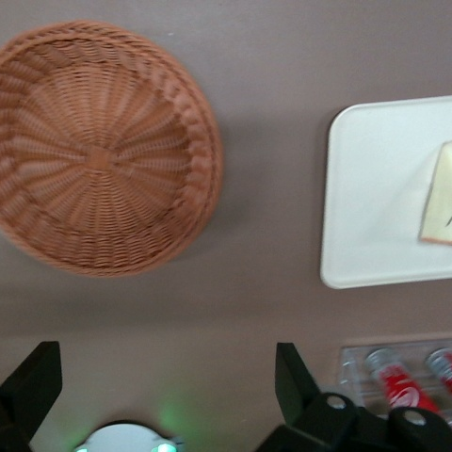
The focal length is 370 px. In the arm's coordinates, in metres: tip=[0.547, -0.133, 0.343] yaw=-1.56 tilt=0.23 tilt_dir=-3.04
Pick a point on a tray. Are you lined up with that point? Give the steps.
Tray: at (375, 188)
Spot straight below the gripper: (181, 172)
Gap right in the image ≈ 0.264 m
Gap up in the image ≈ -0.031 m
Image right, in the arm's axes = (cos(yaw), sin(yaw)) = (cos(-1.56), sin(-1.56)) = (0.011, -1.000)
Image up, in the arm's axes = (-sin(yaw), cos(yaw)) = (1.000, 0.011)
Move = gap right × image right + gap up × image up = 0.264 × (0.011, -1.000) + (-0.031) × (1.000, 0.011) = (-0.028, -0.264) m
Goal = tip + move = (0.547, -0.133) + (-0.028, -0.264) = (0.519, -0.397) m
Length of the move = √((-0.028)² + (-0.264)²) = 0.265 m
Lined up (within 0.02 m)? 0.265 ≥ 0.02, so no
